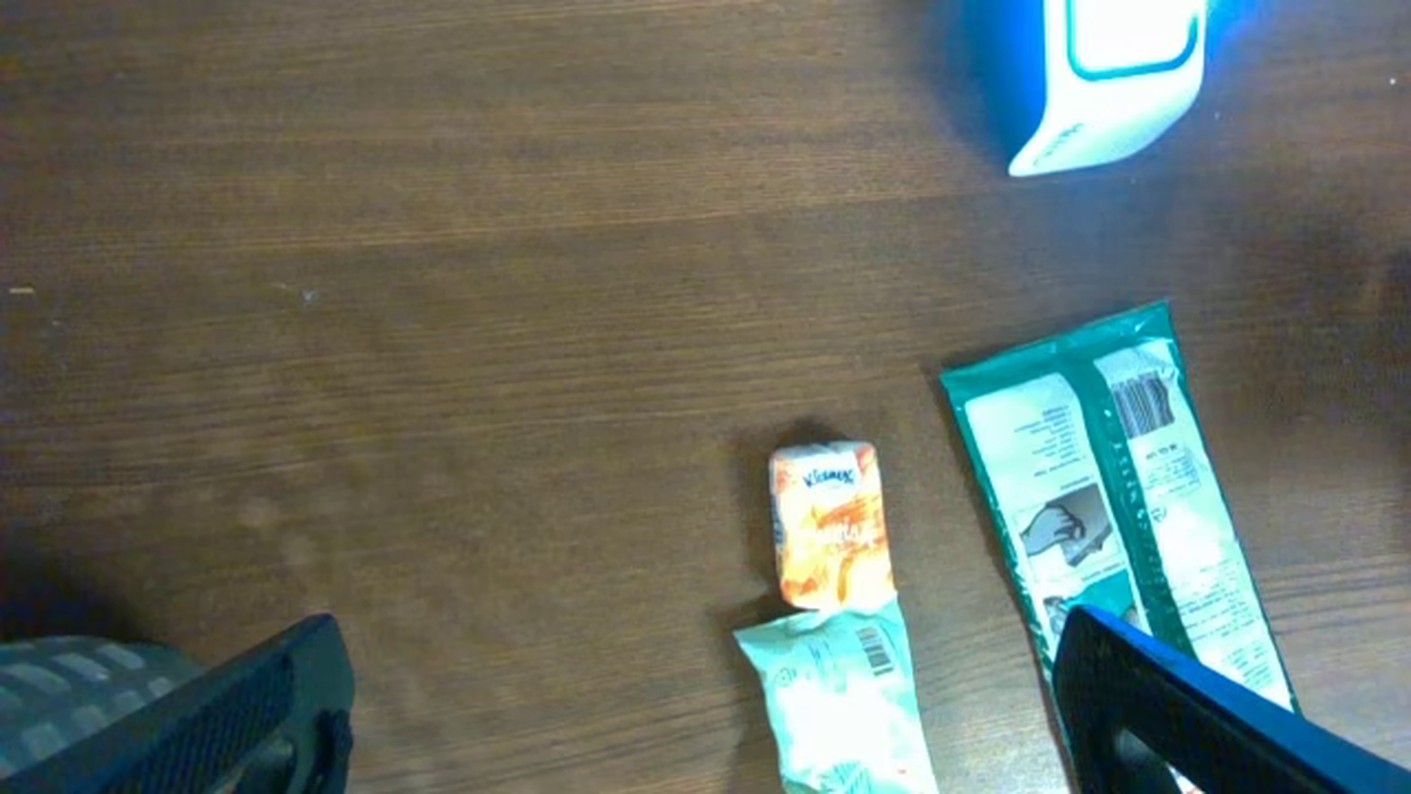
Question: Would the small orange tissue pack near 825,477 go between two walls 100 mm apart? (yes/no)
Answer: Yes

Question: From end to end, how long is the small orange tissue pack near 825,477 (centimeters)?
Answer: Approximately 7.9 cm.

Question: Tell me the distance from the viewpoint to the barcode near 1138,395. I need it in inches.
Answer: Roughly 15.3 in.

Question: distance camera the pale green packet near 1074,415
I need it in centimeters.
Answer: Somewhere near 38.0 cm.

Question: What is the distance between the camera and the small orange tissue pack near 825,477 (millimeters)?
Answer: 348 mm, roughly.

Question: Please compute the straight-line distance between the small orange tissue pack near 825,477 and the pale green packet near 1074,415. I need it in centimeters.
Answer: That's roughly 14.5 cm.

